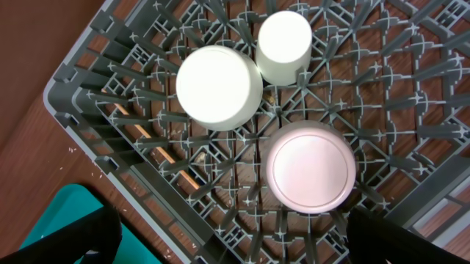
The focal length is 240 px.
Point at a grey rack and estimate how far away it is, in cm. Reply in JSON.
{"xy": [209, 211], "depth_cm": 38.4}
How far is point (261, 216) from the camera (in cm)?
36.9
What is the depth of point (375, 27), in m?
0.330
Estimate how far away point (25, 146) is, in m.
0.488
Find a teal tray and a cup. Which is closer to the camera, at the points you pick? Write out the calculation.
Teal tray: pixel (74, 202), depth ~ 45.3 cm
Cup: pixel (219, 81), depth ~ 29.5 cm
Depths: 29.5 < 45.3
Closer: cup
